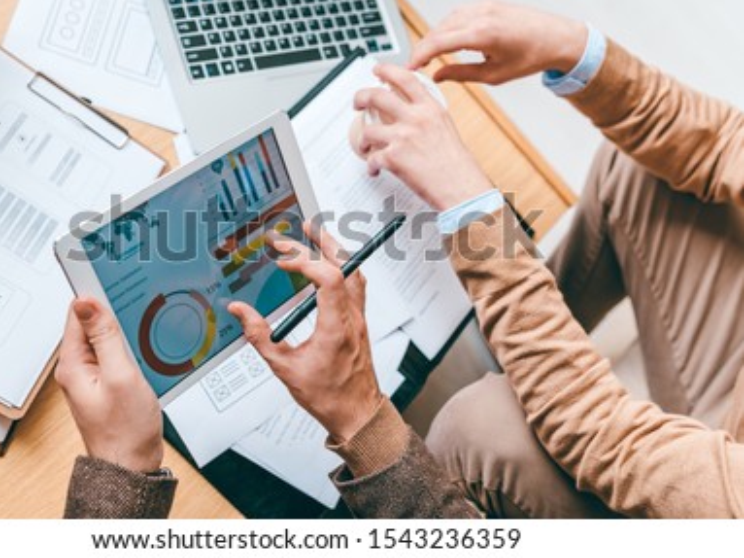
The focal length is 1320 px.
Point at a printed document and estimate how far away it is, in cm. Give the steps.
Pixel: (368, 199)
Opposite edges: (317, 98), (445, 339)
Span in the image = sqrt((445 - 317)^2 + (339 - 98)^2) = 273 px
Real span ≈ 28.5 cm
Distance from the camera = focal length * real span / span in the image = 1320 * 28.5 / 273 = 137.8 cm
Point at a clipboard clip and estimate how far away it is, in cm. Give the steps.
Pixel: (78, 111)
Opposite edges: (32, 78), (127, 142)
Span in the image = sqrt((127 - 32)^2 + (142 - 78)^2) = 115 px
Real span ≈ 11.3 cm
Distance from the camera = focal length * real span / span in the image = 1320 * 11.3 / 115 = 129.7 cm
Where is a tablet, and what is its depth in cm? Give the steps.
Pixel: (199, 253)
Opposite edges: (125, 335), (296, 144)
Span in the image = sqrt((296 - 125)^2 + (335 - 144)^2) = 256 px
Real span ≈ 23.3 cm
Distance from the camera = focal length * real span / span in the image = 1320 * 23.3 / 256 = 120.1 cm
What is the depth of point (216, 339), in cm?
123.1
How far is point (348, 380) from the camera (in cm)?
121.3
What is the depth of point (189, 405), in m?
1.285
